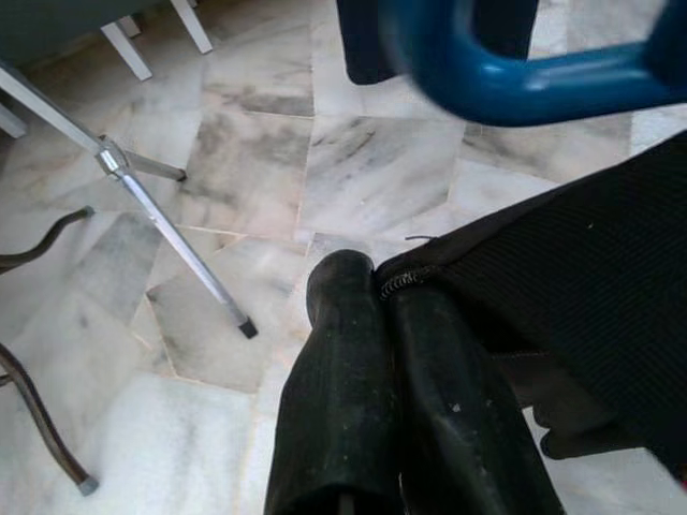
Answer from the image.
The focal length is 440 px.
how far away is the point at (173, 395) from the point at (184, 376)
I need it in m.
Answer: 0.038m
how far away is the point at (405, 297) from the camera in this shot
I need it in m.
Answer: 0.075m
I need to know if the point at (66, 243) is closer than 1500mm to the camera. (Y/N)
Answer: Y
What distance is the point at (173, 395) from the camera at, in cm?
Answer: 78.6cm
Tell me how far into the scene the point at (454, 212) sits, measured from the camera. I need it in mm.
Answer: 831mm
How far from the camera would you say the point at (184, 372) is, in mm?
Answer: 801mm
